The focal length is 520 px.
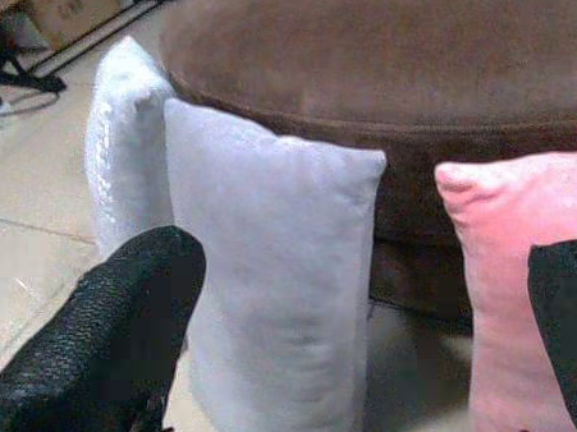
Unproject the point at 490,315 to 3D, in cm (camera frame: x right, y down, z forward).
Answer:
(15.1, 7.4, 38.0)

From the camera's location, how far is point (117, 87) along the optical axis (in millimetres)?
599

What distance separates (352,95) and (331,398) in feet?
0.913

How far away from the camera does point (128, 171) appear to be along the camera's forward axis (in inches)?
23.71

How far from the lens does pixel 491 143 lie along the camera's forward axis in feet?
1.323

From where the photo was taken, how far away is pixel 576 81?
0.365 metres

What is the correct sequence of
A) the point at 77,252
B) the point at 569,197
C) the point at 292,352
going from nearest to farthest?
the point at 569,197 < the point at 292,352 < the point at 77,252

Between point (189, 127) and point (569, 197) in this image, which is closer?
point (569, 197)

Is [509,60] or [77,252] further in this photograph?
[77,252]

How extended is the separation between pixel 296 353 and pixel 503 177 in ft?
0.795

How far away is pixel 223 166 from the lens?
457mm

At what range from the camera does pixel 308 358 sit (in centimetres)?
47.0

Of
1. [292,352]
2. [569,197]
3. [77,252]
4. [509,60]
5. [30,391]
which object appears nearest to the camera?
[30,391]

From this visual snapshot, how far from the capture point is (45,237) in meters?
1.085

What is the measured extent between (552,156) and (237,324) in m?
0.303

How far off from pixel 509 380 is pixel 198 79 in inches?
16.66

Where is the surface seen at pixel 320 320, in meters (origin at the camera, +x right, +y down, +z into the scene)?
(0.028, 0.090, 0.450)

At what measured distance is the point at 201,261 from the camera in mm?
101

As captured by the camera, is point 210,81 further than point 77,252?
No

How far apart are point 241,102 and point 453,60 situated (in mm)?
215

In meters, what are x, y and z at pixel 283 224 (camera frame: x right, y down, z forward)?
(-0.004, 0.007, 0.418)

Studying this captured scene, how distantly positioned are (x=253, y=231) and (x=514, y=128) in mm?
221

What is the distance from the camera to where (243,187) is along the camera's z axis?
1.438 feet
